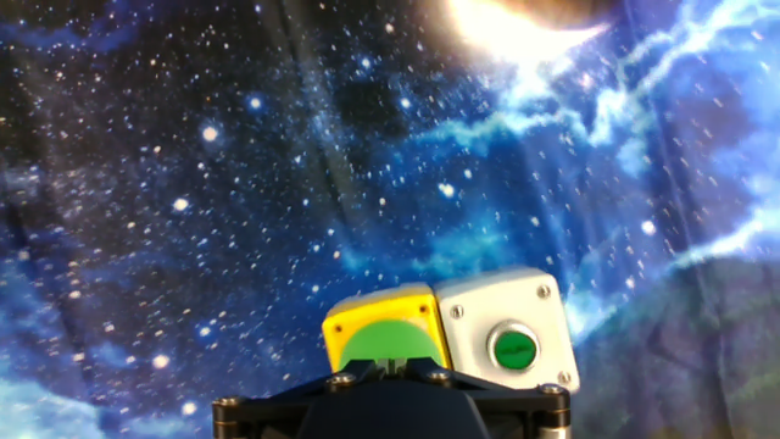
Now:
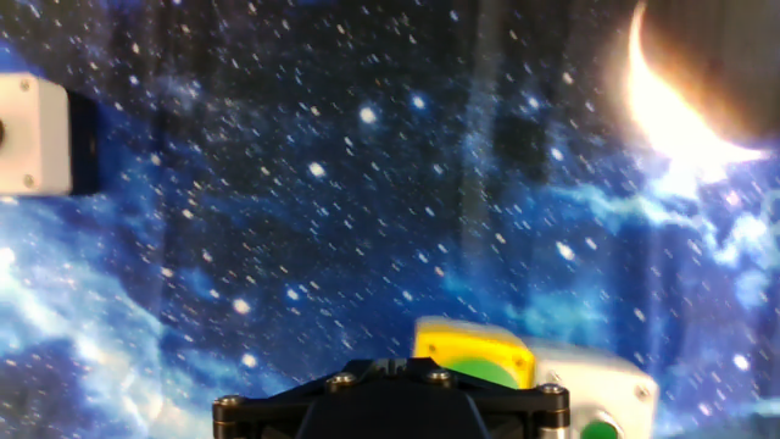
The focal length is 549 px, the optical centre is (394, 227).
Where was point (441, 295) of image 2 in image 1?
[348, 275]
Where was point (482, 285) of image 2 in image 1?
[383, 253]
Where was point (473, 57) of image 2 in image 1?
[290, 40]
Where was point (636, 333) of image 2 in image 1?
[539, 238]
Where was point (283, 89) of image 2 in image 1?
[119, 140]
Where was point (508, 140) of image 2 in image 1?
[354, 106]
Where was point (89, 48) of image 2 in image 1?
out of view
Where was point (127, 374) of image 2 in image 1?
out of view
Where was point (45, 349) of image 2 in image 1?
out of view
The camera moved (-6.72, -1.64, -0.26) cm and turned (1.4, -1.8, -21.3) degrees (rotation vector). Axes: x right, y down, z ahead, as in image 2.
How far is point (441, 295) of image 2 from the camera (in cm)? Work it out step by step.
Match in image 1: (348, 275)
Lens distortion: small
Corrected for the turn = (348, 275) rotated by (-1.4, 1.8, 21.3) degrees = (348, 271)
Shift in x = 348 - 441 = -93 px
Pixels from centre = 348 - 394 = -46 px
Depth = (focal length * move right - pixels from centre * move ahead) / shift = (549 * (-6.72) - (-46) * (-0.26)) / (-93) = (-3689.28 - 11.96) / (-93) = -3701.24 / (-93) = 39.8 cm
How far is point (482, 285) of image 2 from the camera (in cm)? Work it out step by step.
Match in image 1: (383, 253)
Lens distortion: small
Corrected for the turn = (383, 253) rotated by (-1.4, 1.8, 21.3) degrees = (389, 264)
Shift in x = 389 - 482 = -93 px
Pixels from centre = 389 - 394 = -5 px
Depth = (focal length * move right - pixels from centre * move ahead) / shift = (549 * (-6.72) - (-5) * (-0.26)) / (-93) = (-3689.28 - 1.3) / (-93) = -3690.58 / (-93) = 39.7 cm
